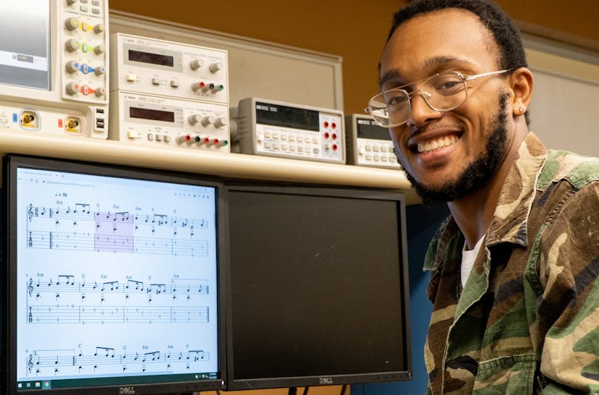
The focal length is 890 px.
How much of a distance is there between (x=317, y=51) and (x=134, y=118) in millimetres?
1595

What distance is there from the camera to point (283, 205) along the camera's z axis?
1.63 m

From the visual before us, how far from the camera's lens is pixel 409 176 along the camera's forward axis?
4.69ft

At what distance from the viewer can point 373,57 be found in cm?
319

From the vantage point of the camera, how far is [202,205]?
1.51m

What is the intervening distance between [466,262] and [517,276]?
0.29 meters

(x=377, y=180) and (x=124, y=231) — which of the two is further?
(x=377, y=180)

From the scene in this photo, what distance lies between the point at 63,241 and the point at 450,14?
2.21 feet

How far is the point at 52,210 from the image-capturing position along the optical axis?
1332 millimetres

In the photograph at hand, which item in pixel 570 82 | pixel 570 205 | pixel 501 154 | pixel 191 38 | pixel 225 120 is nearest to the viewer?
pixel 570 205

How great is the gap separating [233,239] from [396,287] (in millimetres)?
355

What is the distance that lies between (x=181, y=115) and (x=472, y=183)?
527 mm

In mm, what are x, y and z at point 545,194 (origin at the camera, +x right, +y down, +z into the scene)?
(303, -3, 1091)

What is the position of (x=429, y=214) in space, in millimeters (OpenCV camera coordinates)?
(275, 36, 1878)

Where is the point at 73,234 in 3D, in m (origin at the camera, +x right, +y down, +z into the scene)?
(-0.34, 0.06, 1.35)

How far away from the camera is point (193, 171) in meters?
1.50

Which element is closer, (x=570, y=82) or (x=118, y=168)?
(x=118, y=168)

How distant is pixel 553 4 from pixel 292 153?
2.48 m

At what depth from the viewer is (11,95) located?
1.32m

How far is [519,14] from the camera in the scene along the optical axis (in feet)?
11.8

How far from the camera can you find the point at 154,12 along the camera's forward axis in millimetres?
2626

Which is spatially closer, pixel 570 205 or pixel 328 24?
pixel 570 205

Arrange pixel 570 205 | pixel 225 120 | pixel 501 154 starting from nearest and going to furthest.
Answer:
pixel 570 205 → pixel 501 154 → pixel 225 120
